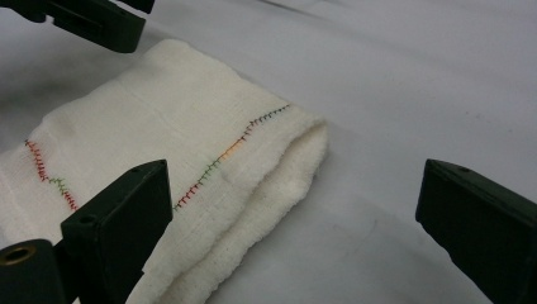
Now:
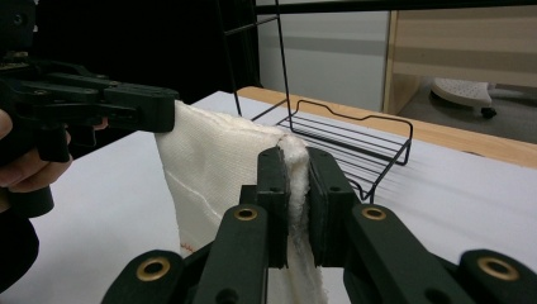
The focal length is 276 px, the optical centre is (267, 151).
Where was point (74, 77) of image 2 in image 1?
moved
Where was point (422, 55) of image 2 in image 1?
out of view
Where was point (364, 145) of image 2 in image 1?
out of view
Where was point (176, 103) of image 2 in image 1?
moved
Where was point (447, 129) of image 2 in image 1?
out of view
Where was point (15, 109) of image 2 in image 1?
moved
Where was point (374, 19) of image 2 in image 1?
out of view
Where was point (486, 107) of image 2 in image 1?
out of view
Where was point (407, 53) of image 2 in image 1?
out of view
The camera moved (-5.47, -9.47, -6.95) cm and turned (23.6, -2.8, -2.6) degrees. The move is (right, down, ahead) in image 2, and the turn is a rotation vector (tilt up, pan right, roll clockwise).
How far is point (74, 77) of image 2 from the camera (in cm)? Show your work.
Same point in image 1: it moved, so can't triangulate
Depth: about 17.9 cm
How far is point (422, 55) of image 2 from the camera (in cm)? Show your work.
Same point in image 1: out of view, so can't triangulate
Depth: about 130.0 cm
